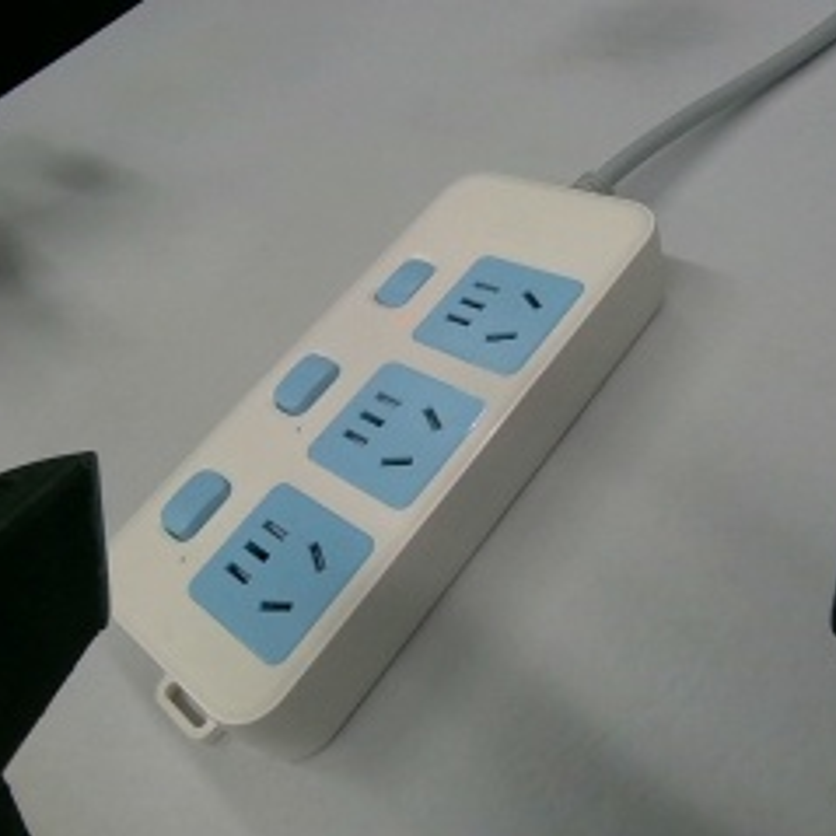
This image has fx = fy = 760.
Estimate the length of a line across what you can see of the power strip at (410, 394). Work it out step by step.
Real size ≈ 17.5 cm
Edge pixels: (168, 710), (569, 189)
Size in pixels = sqrt((569 - 168)^2 + (710 - 189)^2) = 657 px
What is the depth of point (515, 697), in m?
0.164
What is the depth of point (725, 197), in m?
0.234
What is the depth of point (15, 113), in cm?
51.0
